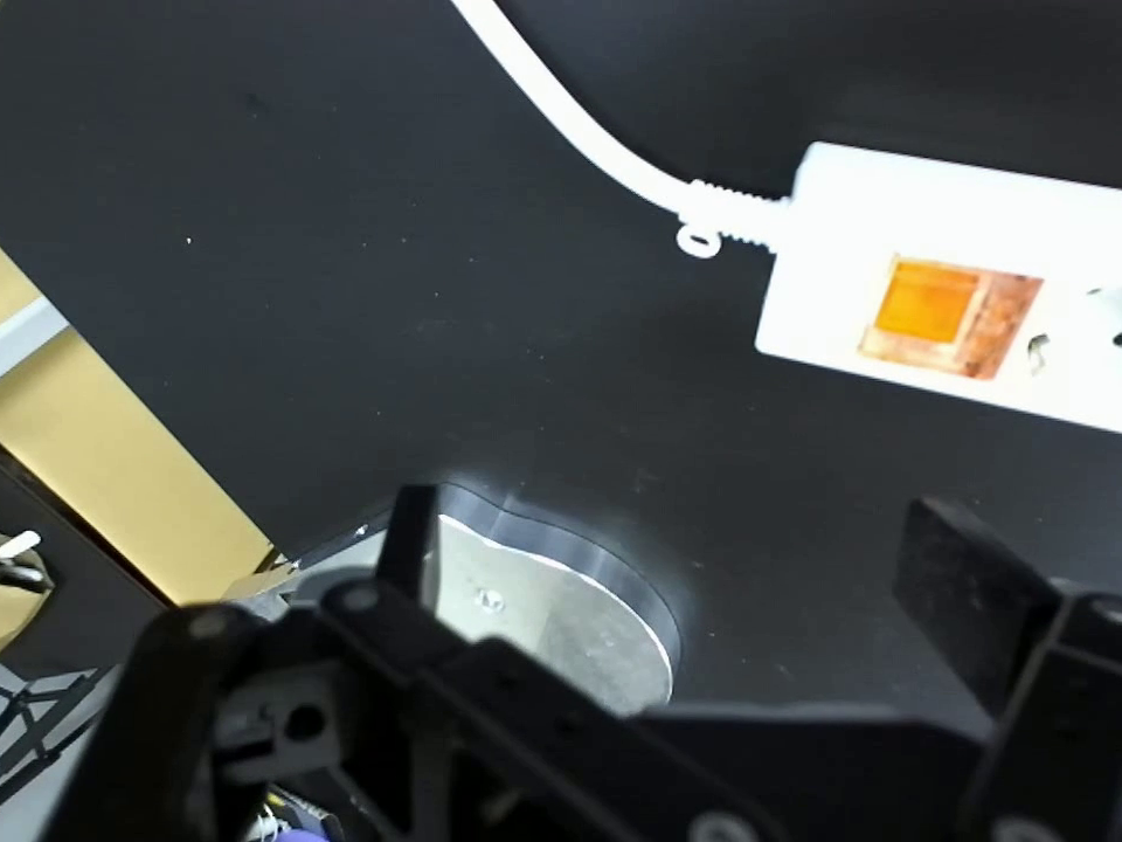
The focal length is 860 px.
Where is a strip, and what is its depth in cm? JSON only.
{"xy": [1047, 233], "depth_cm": 20.8}
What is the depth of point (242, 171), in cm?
32.2
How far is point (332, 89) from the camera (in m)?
0.287
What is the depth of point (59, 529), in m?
1.137
